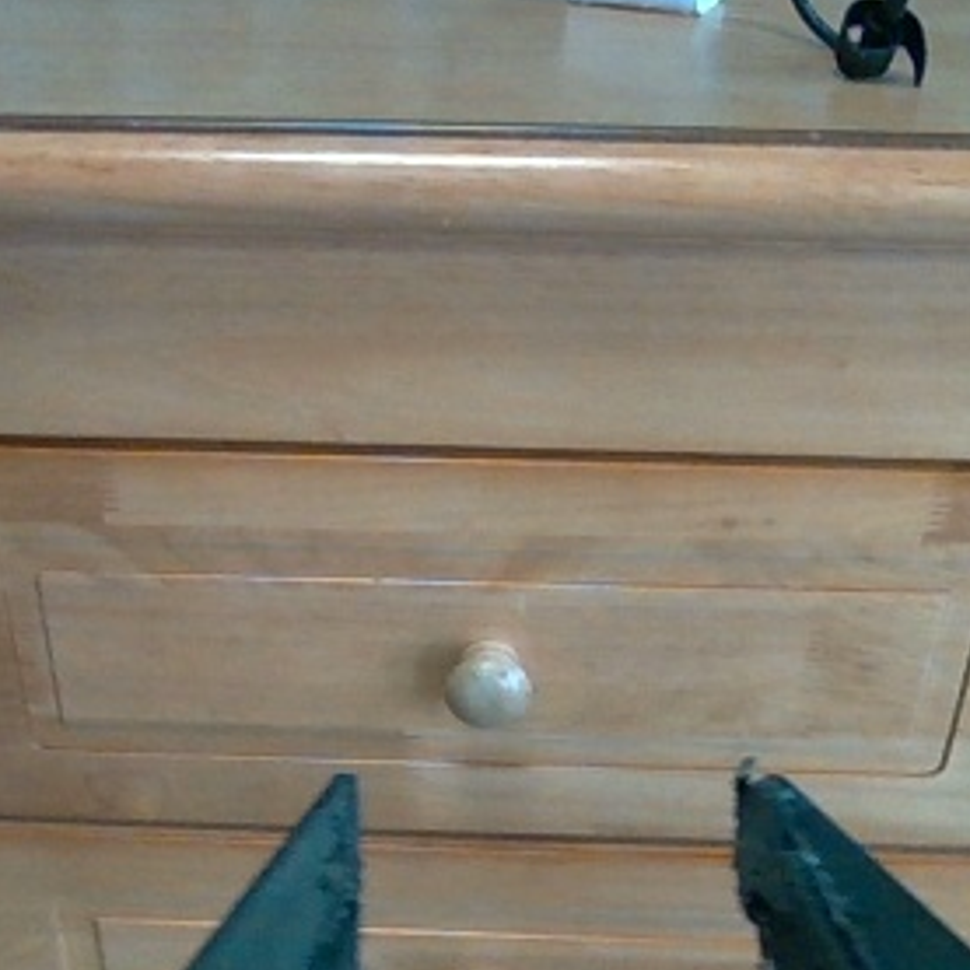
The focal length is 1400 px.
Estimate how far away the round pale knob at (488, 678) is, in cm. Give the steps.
True span: about 2.5 cm
Edges: (488, 639), (488, 726)
Apparent span = 726 - 639 = 87 px
Depth = focal length * true span / apparent span = 1400 * 2.5 / 87 = 40.2 cm
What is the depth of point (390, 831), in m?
0.45
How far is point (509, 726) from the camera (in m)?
0.43
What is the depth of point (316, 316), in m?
0.35
